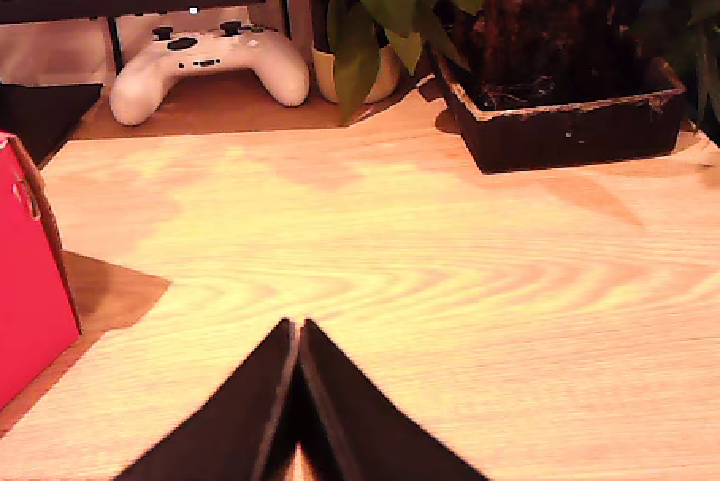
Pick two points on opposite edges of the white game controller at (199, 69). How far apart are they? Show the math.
Real size ≈ 14.9 cm
Edge pixels: (116, 79), (302, 57)
Size in pixels = √((302 - 116)² + (79 - 57)²) = 187 px
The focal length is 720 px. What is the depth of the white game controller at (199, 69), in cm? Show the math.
Distance from the camera = focal length × real size / size in pixels = 720 × 14.9 / 187 = 57.4 cm
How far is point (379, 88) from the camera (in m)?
0.54
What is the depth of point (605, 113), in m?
0.42
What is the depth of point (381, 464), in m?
0.08
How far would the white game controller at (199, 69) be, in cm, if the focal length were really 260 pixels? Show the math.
Distance from the camera = focal length × real size / size in pixels = 260 × 14.9 / 187 = 20.7 cm
